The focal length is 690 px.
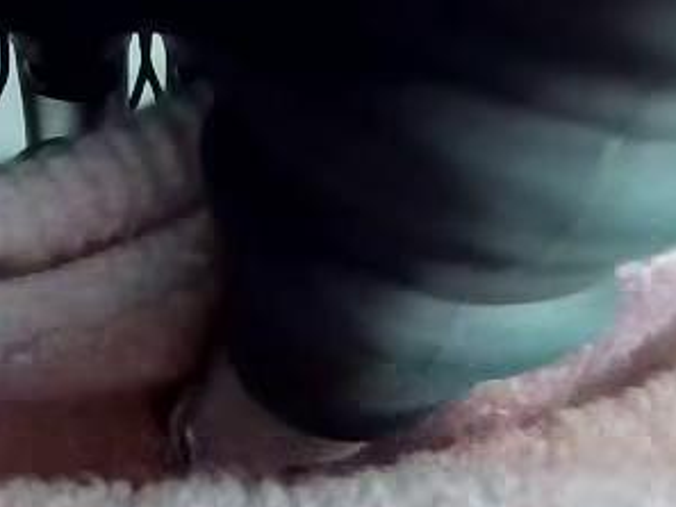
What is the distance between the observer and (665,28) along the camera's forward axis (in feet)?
0.233

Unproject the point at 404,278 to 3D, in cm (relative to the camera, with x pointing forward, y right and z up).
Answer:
(7.3, 0.7, -0.3)

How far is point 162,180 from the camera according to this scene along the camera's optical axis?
0.095 m

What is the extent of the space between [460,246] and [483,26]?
0.79 inches

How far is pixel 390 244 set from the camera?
7.0cm

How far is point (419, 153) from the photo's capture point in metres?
0.067

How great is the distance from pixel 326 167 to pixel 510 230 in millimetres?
20

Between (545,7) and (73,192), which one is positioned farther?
(73,192)

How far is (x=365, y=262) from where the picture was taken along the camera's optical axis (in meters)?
0.071

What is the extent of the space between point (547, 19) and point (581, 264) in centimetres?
3.2

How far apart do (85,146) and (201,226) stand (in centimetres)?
2.1

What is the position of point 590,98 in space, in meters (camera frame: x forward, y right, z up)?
(0.066, 0.021, 0.013)

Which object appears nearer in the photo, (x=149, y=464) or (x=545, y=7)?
(x=545, y=7)

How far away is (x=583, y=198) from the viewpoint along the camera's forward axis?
7.3 centimetres

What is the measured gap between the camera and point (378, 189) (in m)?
0.069

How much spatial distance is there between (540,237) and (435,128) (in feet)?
0.066

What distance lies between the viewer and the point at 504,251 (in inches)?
3.03

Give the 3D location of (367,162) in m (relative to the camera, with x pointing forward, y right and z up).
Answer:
(0.068, 0.002, 0.008)

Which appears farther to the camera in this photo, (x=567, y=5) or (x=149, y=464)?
(x=149, y=464)

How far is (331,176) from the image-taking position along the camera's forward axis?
2.72 inches
